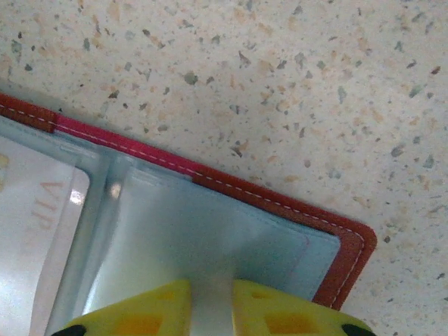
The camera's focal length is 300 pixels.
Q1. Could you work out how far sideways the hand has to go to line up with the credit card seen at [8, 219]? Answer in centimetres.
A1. Something like 6.2 centimetres left.

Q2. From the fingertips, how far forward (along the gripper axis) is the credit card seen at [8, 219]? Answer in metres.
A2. 0.007 metres along the approach axis.

